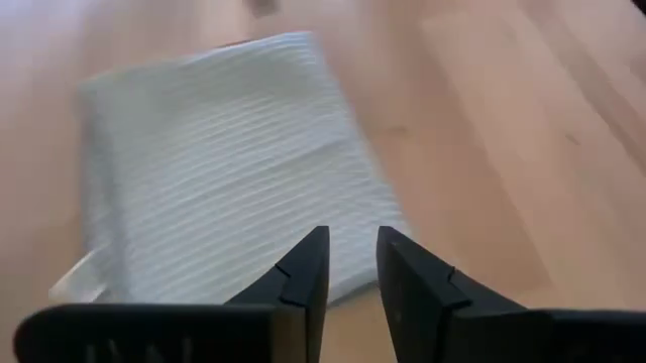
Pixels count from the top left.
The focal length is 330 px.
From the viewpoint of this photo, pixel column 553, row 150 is 0.23 m away.
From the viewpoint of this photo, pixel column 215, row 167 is 0.23 m away.
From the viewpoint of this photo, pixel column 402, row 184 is 0.22 m away.
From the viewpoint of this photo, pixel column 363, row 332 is 0.19 m away.
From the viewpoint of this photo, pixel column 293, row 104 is 0.25 m away.
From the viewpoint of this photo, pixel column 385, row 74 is 0.26 m away.
